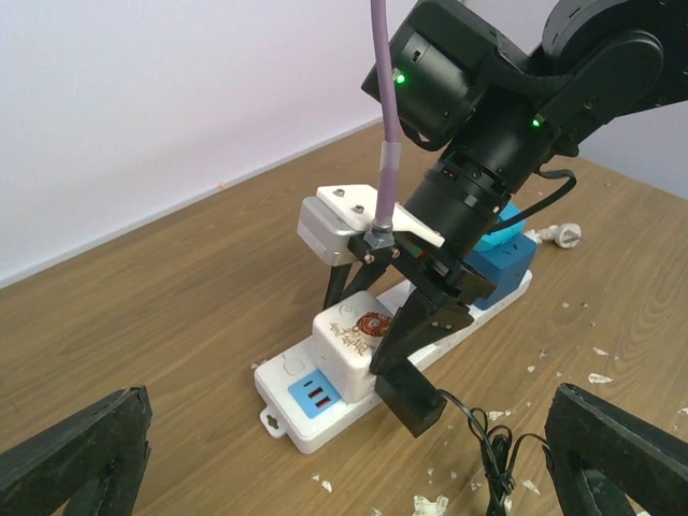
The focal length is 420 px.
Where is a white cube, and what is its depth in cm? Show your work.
Pixel: (349, 330)
Edges: (335, 387), (359, 292)
Apparent size = sqrt((359 - 335)**2 + (387 - 292)**2) = 98 px
Actual size ~ 7.5 cm
Distance = focal length * actual size / apparent size = 420 * 7.5 / 98 = 32.1 cm
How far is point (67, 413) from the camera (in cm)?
34.7
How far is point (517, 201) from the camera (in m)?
0.606
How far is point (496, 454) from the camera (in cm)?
30.8
